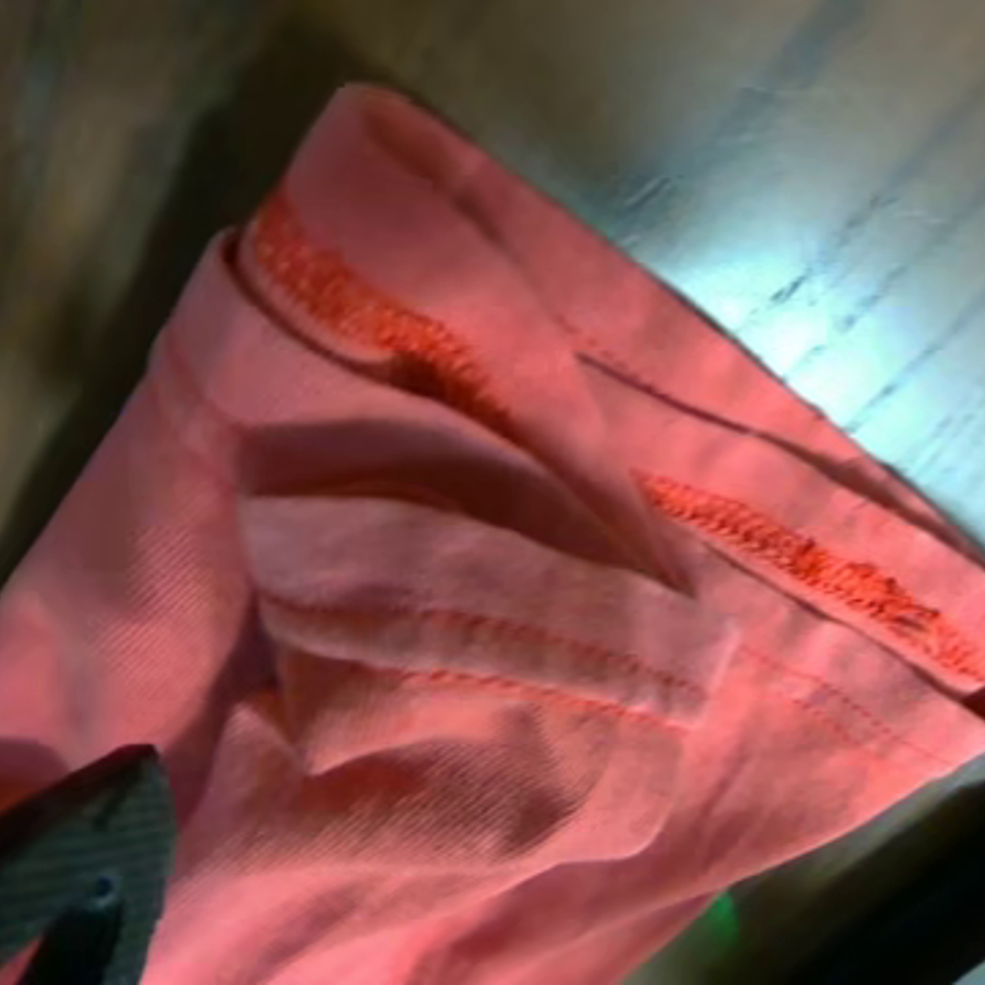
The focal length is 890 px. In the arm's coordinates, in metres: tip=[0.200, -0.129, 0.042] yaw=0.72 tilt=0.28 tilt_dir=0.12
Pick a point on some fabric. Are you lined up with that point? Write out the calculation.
Fabric: at (537, 633)
Going straight down, the gripper lands at: (549, 636)
Offset right in the image ≈ -0.001 m
Offset up in the image ≈ 0.000 m
Image right, in the arm's axes = (cos(yaw), sin(yaw)) = (cos(0.72), sin(0.72)) = (0.752, 0.659)
Image up, in the arm's axes = (-sin(yaw), cos(yaw)) = (-0.659, 0.752)
Move = offset right × image right + offset up × image up = -0.001 × (0.752, 0.659) + 0.000 × (-0.659, 0.752) = (-0.001, -0.001) m
Goal = tip + move = (0.200, -0.129) + (-0.001, -0.001) = (0.199, -0.130) m
Distance to move = √((-0.001)² + (-0.001)²) = 0.001 m
Lined up (within 0.02 m)? 0.001 < 0.02, so yes
